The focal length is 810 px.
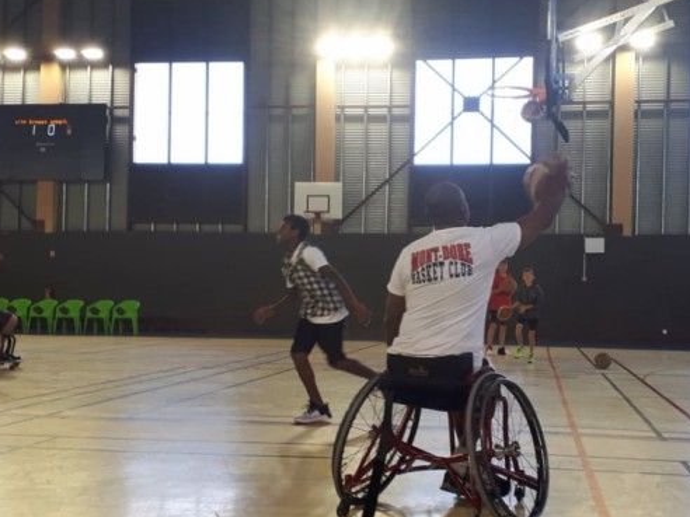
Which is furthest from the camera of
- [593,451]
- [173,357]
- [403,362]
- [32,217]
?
[32,217]

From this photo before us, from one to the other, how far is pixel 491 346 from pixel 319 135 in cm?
825

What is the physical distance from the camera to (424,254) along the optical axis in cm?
353

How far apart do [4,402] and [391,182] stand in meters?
14.8

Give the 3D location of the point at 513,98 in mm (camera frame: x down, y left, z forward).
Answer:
(-3749, -3974, 19092)

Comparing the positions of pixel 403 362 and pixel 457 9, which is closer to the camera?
pixel 403 362

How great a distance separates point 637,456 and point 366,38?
17.6 meters

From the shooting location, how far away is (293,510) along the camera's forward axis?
12.4ft

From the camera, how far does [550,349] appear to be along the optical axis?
16994mm

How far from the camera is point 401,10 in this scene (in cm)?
2143

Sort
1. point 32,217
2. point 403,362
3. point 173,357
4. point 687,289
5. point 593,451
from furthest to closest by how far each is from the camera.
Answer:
point 32,217
point 687,289
point 173,357
point 593,451
point 403,362

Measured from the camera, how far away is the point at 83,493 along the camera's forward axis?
4.08 metres

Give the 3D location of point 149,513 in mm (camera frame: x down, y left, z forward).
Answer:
(1169, 893, 3731)

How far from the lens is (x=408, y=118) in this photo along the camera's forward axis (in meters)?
21.2

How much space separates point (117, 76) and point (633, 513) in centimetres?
2109

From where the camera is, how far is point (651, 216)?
19.9 m

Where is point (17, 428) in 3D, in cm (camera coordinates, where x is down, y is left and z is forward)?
(124, 239, 602)

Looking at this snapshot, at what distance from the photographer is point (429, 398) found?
3.40m

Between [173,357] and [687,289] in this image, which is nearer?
[173,357]

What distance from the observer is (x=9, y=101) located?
23.1 meters

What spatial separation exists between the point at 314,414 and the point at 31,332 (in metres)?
16.2

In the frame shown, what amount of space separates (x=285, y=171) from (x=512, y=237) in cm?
1851

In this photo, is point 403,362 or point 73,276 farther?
point 73,276
